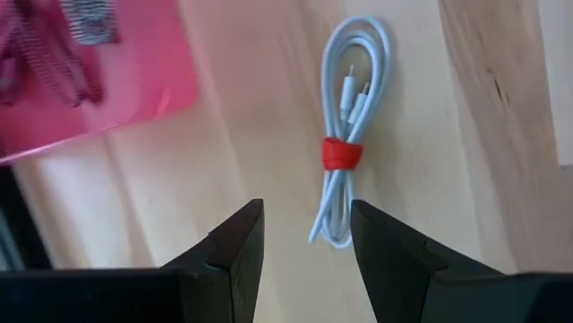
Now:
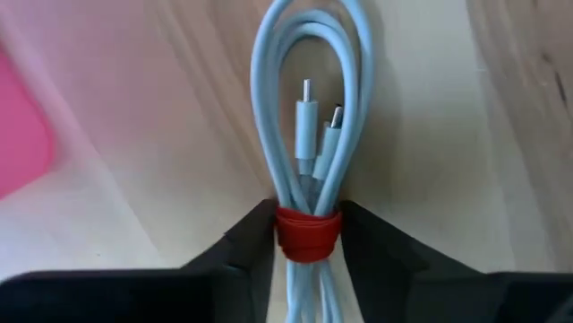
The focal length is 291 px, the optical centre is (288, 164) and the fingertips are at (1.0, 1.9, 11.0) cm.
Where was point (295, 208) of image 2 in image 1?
[335, 138]
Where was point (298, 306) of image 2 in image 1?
[329, 199]
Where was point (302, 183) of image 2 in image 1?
[341, 125]
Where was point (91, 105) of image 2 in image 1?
[226, 74]
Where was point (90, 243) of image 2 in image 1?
[197, 167]
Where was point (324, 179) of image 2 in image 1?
[354, 124]
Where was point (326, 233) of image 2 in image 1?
[352, 152]
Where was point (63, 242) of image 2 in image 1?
[182, 159]
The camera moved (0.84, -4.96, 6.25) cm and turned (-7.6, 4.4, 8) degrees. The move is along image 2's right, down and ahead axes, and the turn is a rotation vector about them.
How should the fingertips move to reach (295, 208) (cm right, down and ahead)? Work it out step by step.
Same point in image 1: (335, 138)
Lens distortion: small
Corrected for the turn = (335, 138) rotated by (7.6, -4.4, -8) degrees = (306, 94)
Shift in y = 94 - 208 = -114 px
Pixels from centre = 94 - 164 = -70 px
Depth = (focal length · move down - pixels from centre · move ahead) / shift = (291 · (-4.96) - (-70) · 6.25) / (-114) = (-1443.36 - (-437.5)) / (-114) = -1005.86 / (-114) = 8.8 cm
Right of the camera = (x - centre x) · depth / focal length = (295 - 288) · 8.8 / 291 = 0.2 cm
Down from the camera = (y - centre y) · depth / focal length = (208 - 164) · 8.8 / 291 = 1.3 cm
From the fingertips = (right, down, depth) - fingertips = (0.2, 1.3, 8.8) - (1.0, 1.9, 11.0) = (-0.8, -0.6, -2.2) cm
Would closing now pinch that exact spot? maybe
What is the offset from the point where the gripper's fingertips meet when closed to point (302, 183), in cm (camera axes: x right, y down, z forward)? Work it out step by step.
Same point in image 1: (341, 125)
Lens distortion: small
Corrected for the turn = (341, 125) rotated by (7.6, -4.4, -8) degrees = (311, 80)
Shift in y = 80 - 183 = -103 px
Pixels from centre = 80 - 164 = -84 px
Depth = (focal length · move down - pixels from centre · move ahead) / shift = (291 · (-4.96) - (-84) · 6.25) / (-103) = (-1443.36 - (-525)) / (-103) = -918.36 / (-103) = 8.9 cm
Right of the camera = (x - centre x) · depth / focal length = (302 - 288) · 8.9 / 291 = 0.4 cm
Down from the camera = (y - centre y) · depth / focal length = (183 - 164) · 8.9 / 291 = 0.6 cm
From the fingertips = (right, down, depth) - fingertips = (0.4, 0.6, 8.9) - (1.0, 1.9, 11.0) = (-0.6, -1.3, -2.1) cm
Would closing now pinch that exact spot? no
